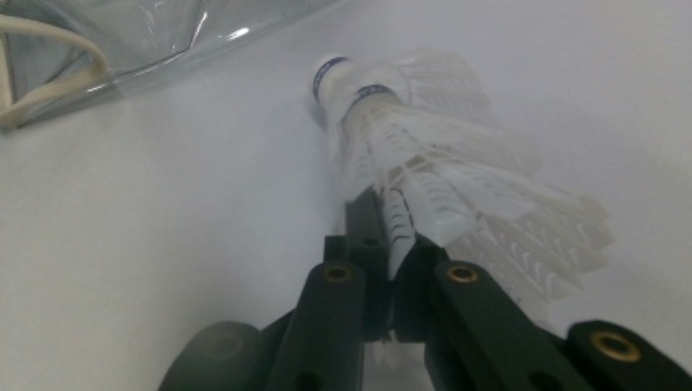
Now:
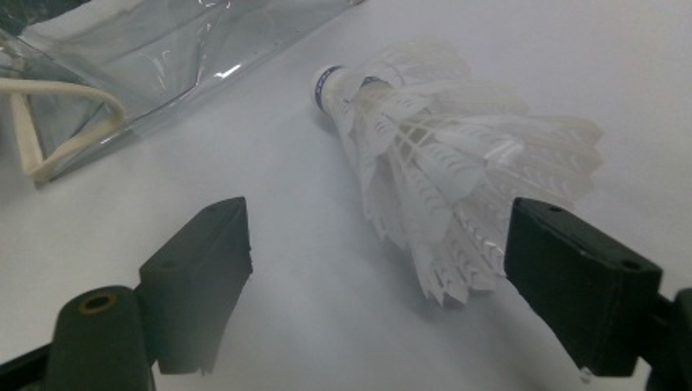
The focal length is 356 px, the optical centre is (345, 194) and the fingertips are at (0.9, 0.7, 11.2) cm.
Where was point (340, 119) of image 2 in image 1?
[336, 119]
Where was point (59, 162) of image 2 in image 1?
[29, 108]
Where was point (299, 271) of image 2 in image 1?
[268, 273]
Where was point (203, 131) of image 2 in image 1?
[191, 99]
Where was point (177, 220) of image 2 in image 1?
[148, 195]
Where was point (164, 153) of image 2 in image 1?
[145, 118]
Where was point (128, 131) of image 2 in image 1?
[109, 86]
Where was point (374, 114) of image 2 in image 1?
[371, 133]
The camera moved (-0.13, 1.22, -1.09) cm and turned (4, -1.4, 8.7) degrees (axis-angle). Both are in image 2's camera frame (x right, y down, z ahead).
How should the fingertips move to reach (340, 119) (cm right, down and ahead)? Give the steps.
Same point in image 1: (336, 119)
Lens distortion: small
With the camera's turn undone = (336, 119) rotated by (-4, 1.4, -8.7) degrees = (335, 146)
Disparity in y = 146 − 119 = 27 px
Pixels from centre = 146 − 194 = -48 px
Depth = (focal length × move down − pixels from centre × move ahead) ÷ disparity = (356 × 1.22 − (-48) × (-1.09)) ÷ 27 = (434.32 − 52.32) ÷ 27 = 382 ÷ 27 = 14.1 cm
Right of the camera = (x − centre x) × depth ÷ focal length = (340 − 345) × 14.1 ÷ 356 = -0.2 cm
Down from the camera = (y − centre y) × depth ÷ focal length = (119 − 194) × 14.1 ÷ 356 = -3.0 cm
Offset = (right, down, depth) − fingertips = (-0.2, -3.0, 14.1) − (0.9, 0.7, 11.2) = (-1.1, -3.7, 2.9) cm
Would the fingertips close on that exact spot? no
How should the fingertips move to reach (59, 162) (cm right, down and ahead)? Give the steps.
Same point in image 1: (29, 108)
Lens distortion: small
With the camera's turn undone = (29, 108) rotated by (-4, 1.4, -8.7) degrees = (40, 182)
Disparity in y = 182 − 162 = 20 px
Pixels from centre = 182 − 194 = -12 px
Depth = (focal length × move down − pixels from centre × move ahead) ÷ disparity = (356 × 1.22 − (-12) × (-1.09)) ÷ 20 = (434.32 − 13.08) ÷ 20 = 421.24 ÷ 20 = 21.1 cm
Right of the camera ≈ -17.2 cm
Down from the camera ≈ -2.0 cm
Offset = (right, down, depth) − fingertips = (-17.2, -2.0, 21.1) − (0.9, 0.7, 11.2) = (-18.1, -2.7, 9.9) cm
Would the fingertips close on that exact spot? no
